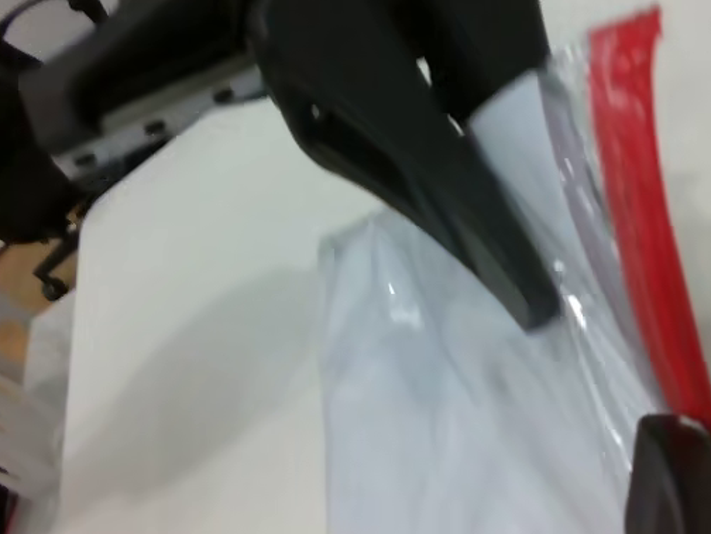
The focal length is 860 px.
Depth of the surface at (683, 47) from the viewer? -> about 33 centimetres
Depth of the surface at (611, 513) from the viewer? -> about 26 centimetres
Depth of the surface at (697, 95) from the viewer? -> about 31 centimetres
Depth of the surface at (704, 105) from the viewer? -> about 31 centimetres
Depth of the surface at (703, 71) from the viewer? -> about 32 centimetres
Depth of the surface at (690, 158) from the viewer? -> about 30 centimetres
